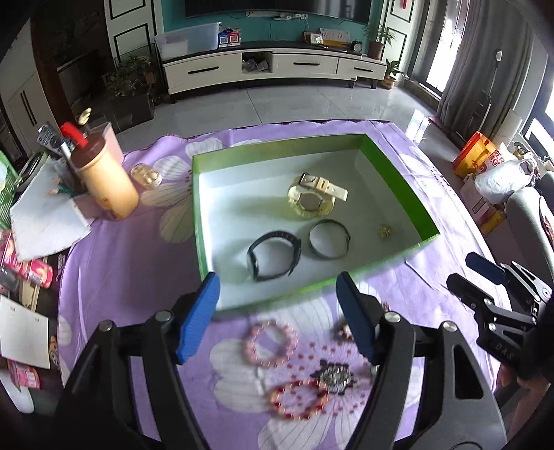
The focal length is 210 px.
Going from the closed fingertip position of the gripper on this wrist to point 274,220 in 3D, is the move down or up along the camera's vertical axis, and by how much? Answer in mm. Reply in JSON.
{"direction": "up", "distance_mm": 34}

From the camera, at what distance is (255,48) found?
48.12 inches

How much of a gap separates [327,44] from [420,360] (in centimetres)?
223.9

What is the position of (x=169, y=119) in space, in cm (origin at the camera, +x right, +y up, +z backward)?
(-77.2, 71.2, -125.8)

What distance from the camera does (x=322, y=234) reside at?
0.284 meters

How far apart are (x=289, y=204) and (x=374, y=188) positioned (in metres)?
0.148

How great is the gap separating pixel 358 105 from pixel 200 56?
1306mm

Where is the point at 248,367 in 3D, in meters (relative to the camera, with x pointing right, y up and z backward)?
(-0.031, -0.161, -0.189)

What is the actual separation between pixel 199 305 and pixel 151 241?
233mm

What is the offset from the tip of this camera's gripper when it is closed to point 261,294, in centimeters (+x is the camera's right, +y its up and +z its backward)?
(-1.8, -5.2, -10.6)

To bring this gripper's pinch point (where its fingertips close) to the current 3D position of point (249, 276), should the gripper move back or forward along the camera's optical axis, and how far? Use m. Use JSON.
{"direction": "forward", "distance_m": 0.117}

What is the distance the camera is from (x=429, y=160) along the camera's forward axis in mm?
412

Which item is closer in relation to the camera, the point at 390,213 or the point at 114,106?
the point at 390,213

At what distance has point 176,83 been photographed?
1.249 m

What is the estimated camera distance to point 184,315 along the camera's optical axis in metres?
0.075

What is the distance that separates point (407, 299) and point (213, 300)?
256 millimetres

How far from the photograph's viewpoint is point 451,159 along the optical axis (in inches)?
47.28

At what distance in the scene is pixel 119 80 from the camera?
1.045 m

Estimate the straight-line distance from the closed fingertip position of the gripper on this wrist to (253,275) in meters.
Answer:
0.102

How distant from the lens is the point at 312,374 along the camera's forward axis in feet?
0.613

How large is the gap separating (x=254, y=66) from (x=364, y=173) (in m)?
1.599

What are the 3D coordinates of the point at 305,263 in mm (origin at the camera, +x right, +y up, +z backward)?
(35, -55, -260)

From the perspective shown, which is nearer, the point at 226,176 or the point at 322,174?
the point at 226,176

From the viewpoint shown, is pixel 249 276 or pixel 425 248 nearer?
pixel 249 276

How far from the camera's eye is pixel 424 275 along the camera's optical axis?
0.832ft

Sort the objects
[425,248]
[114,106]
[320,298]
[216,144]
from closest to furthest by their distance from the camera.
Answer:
[320,298] → [425,248] → [216,144] → [114,106]

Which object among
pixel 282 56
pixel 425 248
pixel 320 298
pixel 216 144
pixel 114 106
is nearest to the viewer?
pixel 320 298
